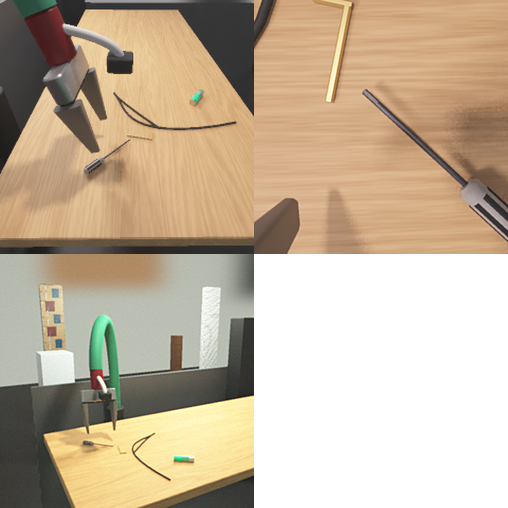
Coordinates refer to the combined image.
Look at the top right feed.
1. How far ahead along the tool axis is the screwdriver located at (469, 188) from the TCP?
Around 3.3 centimeters to go.
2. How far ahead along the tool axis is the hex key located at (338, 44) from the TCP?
Around 6.3 centimeters to go.
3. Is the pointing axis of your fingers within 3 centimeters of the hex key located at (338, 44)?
no
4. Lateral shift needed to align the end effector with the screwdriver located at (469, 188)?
That's 3.3 centimeters to the right.
